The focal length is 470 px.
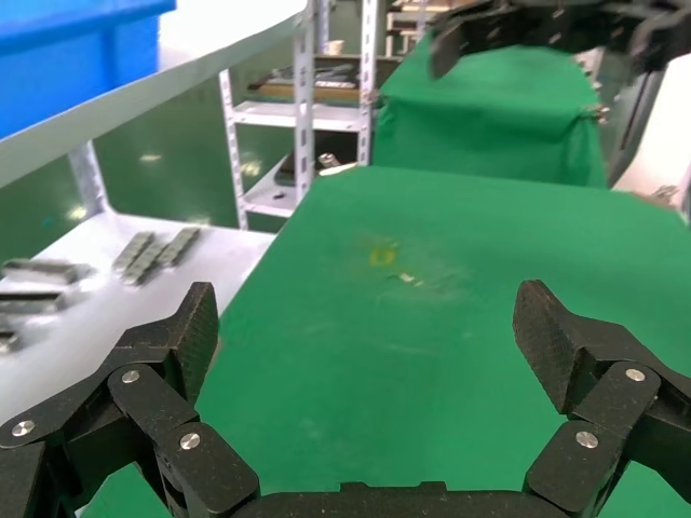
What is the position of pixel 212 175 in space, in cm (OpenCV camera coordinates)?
(-78.0, -48.8, 272.4)

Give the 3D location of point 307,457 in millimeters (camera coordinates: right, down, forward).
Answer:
(-33, 169, 396)

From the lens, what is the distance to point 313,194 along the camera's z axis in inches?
30.68

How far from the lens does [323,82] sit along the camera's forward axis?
1513 millimetres

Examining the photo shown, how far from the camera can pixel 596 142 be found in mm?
1198

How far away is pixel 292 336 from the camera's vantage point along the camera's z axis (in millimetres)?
511

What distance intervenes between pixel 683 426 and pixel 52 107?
34.1 cm

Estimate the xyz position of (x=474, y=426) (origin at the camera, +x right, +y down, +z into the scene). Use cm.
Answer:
(11.6, 15.2, 42.4)

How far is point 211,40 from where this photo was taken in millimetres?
463

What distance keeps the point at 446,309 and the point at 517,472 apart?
20.4 centimetres

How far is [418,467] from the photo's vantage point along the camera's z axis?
1.280 ft

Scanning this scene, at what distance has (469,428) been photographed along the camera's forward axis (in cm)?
42.2

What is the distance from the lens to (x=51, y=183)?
2.63 meters

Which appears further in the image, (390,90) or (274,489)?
(390,90)

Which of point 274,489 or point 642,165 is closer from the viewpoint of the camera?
point 274,489

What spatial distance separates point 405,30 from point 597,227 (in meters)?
1.95

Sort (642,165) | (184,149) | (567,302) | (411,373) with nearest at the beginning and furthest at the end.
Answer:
(411,373)
(567,302)
(642,165)
(184,149)

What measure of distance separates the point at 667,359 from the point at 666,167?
1.44 metres

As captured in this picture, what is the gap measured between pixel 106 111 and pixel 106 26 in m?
0.06

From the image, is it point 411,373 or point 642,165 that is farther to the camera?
point 642,165

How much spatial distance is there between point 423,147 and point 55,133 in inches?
45.16

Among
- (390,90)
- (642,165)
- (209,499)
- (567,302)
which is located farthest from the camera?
(642,165)

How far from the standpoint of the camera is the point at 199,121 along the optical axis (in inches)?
135.78
